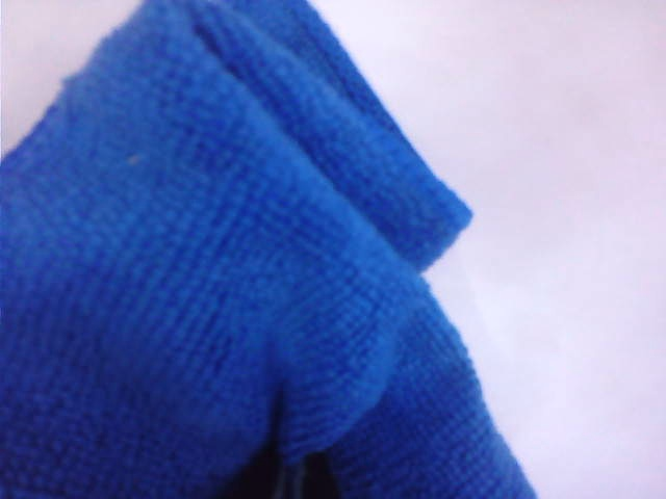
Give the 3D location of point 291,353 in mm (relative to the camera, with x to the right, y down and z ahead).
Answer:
(-9, 18, 81)

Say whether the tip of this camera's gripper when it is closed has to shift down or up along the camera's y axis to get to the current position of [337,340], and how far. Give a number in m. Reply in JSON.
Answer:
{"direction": "up", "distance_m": 0.023}

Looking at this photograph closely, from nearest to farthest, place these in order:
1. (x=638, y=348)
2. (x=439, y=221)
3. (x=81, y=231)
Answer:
(x=81, y=231), (x=439, y=221), (x=638, y=348)

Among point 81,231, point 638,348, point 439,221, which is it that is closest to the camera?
point 81,231

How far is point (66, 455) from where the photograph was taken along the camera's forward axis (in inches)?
2.88

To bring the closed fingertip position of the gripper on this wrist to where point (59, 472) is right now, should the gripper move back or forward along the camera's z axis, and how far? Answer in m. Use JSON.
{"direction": "back", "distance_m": 0.022}

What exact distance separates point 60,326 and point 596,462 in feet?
0.435

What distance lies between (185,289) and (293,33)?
0.170 feet

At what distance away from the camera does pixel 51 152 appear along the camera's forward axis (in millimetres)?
75

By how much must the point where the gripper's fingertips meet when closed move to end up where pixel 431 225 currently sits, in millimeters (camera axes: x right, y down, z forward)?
(27, -43, 1)

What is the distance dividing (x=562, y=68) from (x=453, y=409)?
7.6 centimetres

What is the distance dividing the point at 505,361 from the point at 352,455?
4.8cm

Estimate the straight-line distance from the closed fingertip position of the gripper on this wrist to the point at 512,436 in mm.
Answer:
58

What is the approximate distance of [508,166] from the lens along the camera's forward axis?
104 millimetres

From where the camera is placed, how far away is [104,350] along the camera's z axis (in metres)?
0.074

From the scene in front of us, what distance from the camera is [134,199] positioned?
0.073m

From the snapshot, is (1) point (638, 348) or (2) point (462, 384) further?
(1) point (638, 348)

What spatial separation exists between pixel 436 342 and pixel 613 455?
0.260 ft

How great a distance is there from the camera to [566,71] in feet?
0.340

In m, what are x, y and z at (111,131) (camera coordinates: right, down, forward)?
(-0.036, -0.019, 0.075)

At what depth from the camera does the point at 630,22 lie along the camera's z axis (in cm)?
10.5

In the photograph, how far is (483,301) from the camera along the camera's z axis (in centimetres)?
10.9

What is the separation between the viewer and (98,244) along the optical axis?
71 millimetres

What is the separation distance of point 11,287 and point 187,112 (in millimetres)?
36

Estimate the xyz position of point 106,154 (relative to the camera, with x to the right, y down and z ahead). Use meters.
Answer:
(-0.037, -0.015, 0.074)

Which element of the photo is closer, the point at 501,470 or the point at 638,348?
the point at 501,470

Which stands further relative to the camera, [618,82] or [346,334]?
[618,82]
